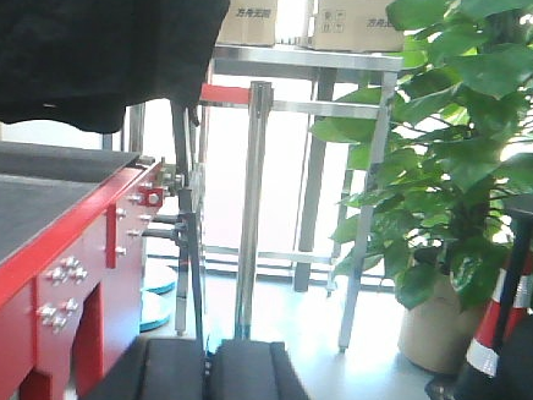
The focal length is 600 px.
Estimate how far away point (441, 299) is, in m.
1.828
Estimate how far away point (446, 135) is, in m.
1.716
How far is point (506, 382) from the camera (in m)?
1.074
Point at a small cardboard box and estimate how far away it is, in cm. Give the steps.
Location: (351, 21)
Endpoints: (316, 19), (388, 21)
Size in the image = sqrt((388 - 316)**2 + (21 - 19)**2) = 72 px
True size ~ 20.2 cm
Depth = focal length * true size / size in the image = 600 * 20.2 / 72 = 168.3 cm
